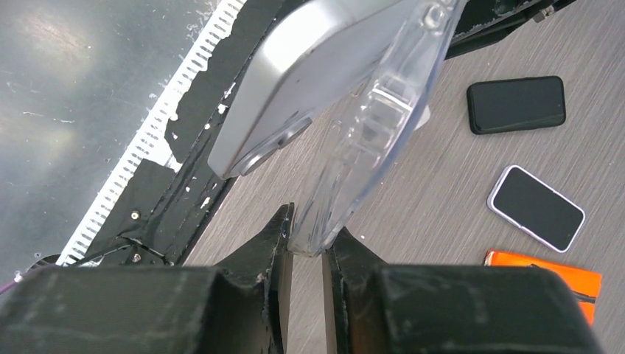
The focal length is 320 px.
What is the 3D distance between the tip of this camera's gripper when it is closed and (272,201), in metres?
0.290

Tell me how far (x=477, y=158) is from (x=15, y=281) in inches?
24.72

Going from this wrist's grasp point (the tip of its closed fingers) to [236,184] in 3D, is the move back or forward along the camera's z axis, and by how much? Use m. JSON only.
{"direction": "forward", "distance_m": 0.278}

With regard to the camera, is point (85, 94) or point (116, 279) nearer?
point (116, 279)

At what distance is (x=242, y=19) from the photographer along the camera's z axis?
0.418 meters

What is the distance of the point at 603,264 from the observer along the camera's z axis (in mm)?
502

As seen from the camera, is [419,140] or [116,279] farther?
[419,140]

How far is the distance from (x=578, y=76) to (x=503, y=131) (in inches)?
6.18

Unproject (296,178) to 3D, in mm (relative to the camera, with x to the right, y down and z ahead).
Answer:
(-24, 0, 437)

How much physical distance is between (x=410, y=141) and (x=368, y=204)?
0.109m

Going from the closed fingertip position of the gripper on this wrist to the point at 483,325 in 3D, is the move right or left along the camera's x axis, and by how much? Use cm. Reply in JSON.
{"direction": "right", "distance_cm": 2.0}

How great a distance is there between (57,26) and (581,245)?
2.622ft

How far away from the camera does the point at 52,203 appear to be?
396mm

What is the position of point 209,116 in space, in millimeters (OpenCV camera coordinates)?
(-137, -81, 416)

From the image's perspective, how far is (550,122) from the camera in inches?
18.47

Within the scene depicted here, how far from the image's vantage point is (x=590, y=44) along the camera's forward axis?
486 millimetres

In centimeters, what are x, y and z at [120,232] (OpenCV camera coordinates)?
(-24.9, 7.0, 40.5)

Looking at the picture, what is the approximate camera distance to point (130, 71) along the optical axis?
1.321 feet

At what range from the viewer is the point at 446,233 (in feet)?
1.531

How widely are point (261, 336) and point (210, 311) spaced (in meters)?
0.029

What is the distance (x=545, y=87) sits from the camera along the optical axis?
466 millimetres

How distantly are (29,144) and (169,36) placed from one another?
0.718ft

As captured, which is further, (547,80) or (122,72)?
(547,80)

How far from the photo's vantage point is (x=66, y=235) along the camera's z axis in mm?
400

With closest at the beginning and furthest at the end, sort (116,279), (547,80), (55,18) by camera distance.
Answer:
(116,279) < (55,18) < (547,80)

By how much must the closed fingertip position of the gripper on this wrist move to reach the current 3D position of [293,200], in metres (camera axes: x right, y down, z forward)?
(-0.025, 0.014, 0.287)

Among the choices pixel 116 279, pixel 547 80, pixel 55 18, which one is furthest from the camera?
pixel 547 80
